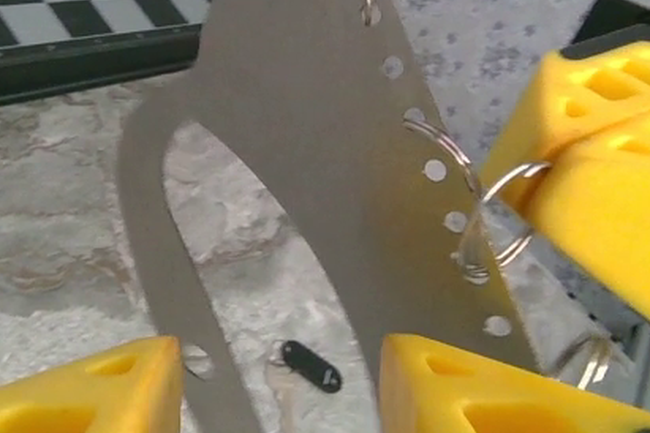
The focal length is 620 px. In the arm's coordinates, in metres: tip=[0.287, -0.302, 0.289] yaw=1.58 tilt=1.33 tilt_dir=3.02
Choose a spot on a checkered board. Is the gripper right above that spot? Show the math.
Checkered board: pixel (7, 3)
Where the gripper would land: below the image
Gap right in the image ≈ -0.112 m
Gap up in the image ≈ 0.357 m
Image right, in the arm's axes = (cos(yaw), sin(yaw)) = (cos(1.58), sin(1.58)) = (-0.009, 1.000)
Image up, in the arm's axes = (-sin(yaw), cos(yaw)) = (-1.000, -0.009)
Move = gap right × image right + gap up × image up = -0.112 × (-0.009, 1.000) + 0.357 × (-1.000, -0.009) = (-0.356, -0.115) m
Goal = tip + move = (0.287, -0.302) + (-0.356, -0.115) = (-0.069, -0.417) m
Distance to move = √((-0.356)² + (-0.115)²) = 0.374 m
Lined up (within 0.02 m)? 0.374 ≥ 0.02, so no
